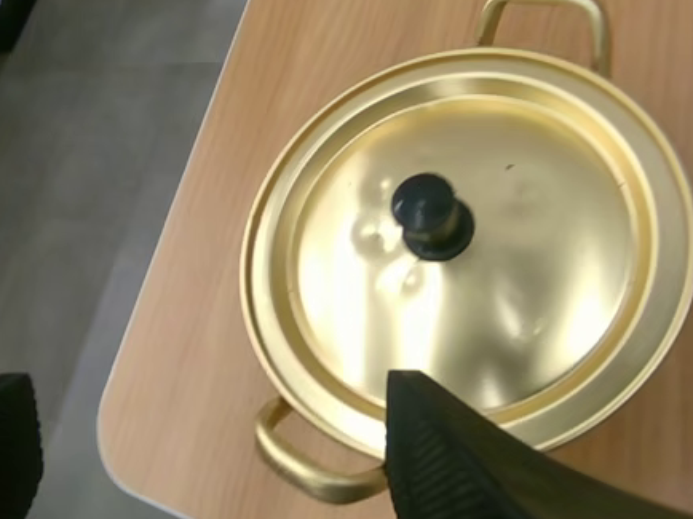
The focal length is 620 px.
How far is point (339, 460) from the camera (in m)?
0.30
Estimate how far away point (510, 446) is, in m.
0.08
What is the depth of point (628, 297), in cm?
20.4
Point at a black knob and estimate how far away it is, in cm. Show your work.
Pixel: (435, 221)
Edges: (403, 231), (460, 202)
Span in the image = √((460 − 403)² + (231 − 202)²) = 64 px
Real span ≈ 2.2 cm
Distance from the camera = focal length × real span ÷ span in the image = 620 × 2.2 ÷ 64 = 21.3 cm
